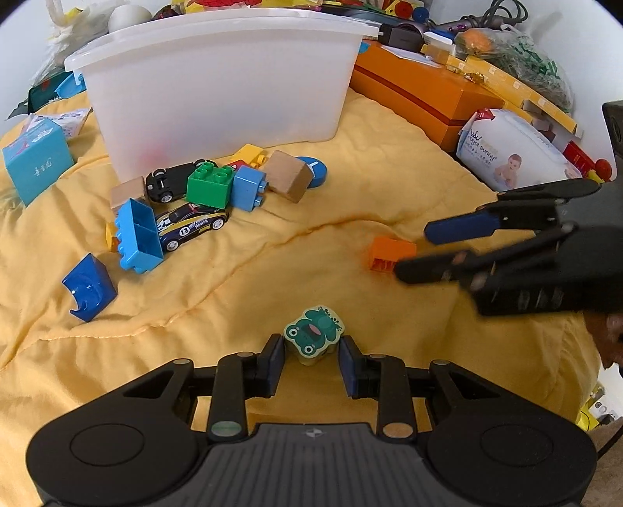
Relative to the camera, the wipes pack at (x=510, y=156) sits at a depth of 262 millimeters.
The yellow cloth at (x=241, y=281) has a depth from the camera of 179 millimeters.
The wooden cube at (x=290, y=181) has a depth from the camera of 205 millimeters.
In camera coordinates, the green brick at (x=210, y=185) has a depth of 186 millimeters.
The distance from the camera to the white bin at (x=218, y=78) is 182 millimeters.
